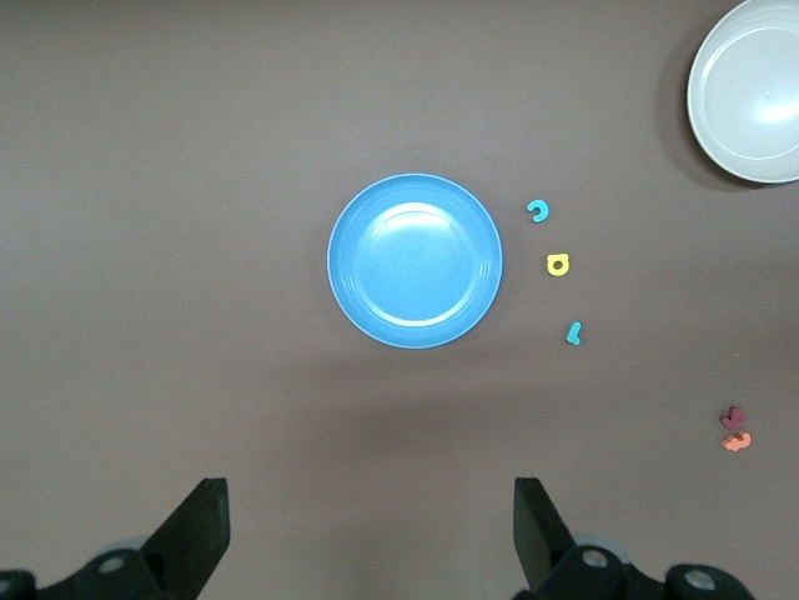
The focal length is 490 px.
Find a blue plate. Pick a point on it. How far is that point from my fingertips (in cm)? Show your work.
Where the fingertips would meet: pixel (373, 488), depth ≈ 16.4 cm
Blue plate: pixel (415, 250), depth ≈ 56.1 cm
Forward = object depth - fingertip depth = 56.1 - 16.4 = 39.7 cm
Right of the fingertips ≈ 2.4 cm
Down from the fingertips ≈ -12.6 cm
Straight-line distance = sqrt(forward^2 + right^2 + down^2) = sqrt(39.7^2 + 2.4^2 + (-12.6)^2) = 41.7 cm
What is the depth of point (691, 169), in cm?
54.9
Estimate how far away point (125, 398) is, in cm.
59.8
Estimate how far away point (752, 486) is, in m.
0.594
